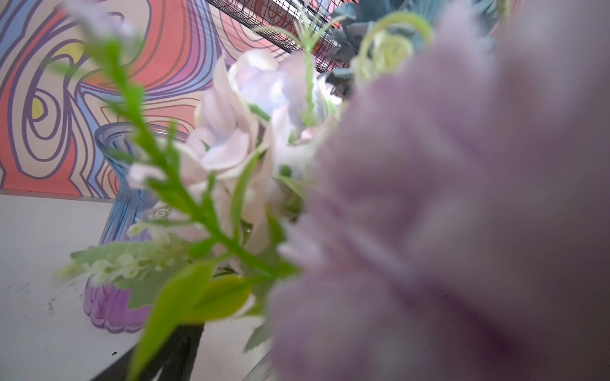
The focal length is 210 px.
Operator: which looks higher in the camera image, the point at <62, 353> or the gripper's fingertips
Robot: the gripper's fingertips
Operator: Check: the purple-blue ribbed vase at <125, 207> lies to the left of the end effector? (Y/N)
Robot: Y
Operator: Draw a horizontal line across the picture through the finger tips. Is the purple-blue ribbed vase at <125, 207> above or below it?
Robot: above
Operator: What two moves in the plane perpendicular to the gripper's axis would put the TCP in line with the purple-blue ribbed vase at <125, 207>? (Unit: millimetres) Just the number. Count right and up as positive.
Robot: (-179, -25)
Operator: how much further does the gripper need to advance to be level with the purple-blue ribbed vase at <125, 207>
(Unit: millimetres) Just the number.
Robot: 123
